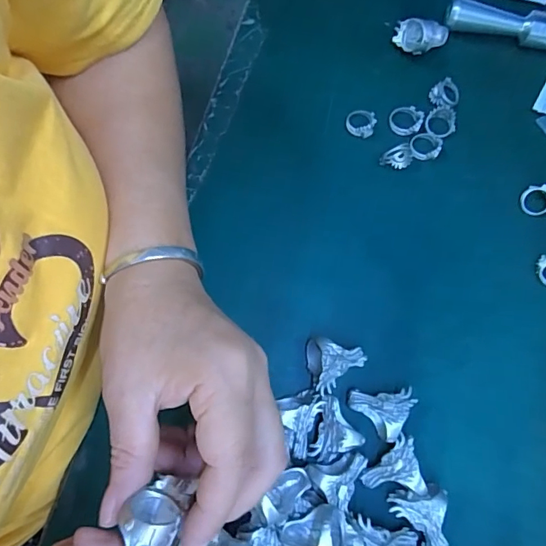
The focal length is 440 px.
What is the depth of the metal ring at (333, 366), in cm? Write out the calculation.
Opposite edges: (306, 359), (367, 359)
Physical size: about 3.8 cm
Size in the image = 367 - 306 = 61 px
Distance = focal length * physical size / size in the image = 440 * 3.8 / 61 = 27.4 cm
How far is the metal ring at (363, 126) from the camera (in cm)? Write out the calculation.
Opposite edges: (345, 122), (376, 122)
Physical size: about 2.4 cm
Size in the image = 376 - 345 = 31 px
Distance = focal length * physical size / size in the image = 440 * 2.4 / 31 = 34.1 cm
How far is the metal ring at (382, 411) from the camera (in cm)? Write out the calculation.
Opposite edges: (347, 401), (417, 401)
Physical size: about 4.4 cm
Size in the image = 417 - 347 = 70 px
Distance = focal length * physical size / size in the image = 440 * 4.4 / 70 = 27.7 cm
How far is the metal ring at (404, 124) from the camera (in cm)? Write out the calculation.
Opposite edges: (388, 121), (423, 121)
Physical size: about 2.6 cm
Size in the image = 423 - 388 = 35 px
Distance = focal length * physical size / size in the image = 440 * 2.6 / 35 = 32.7 cm
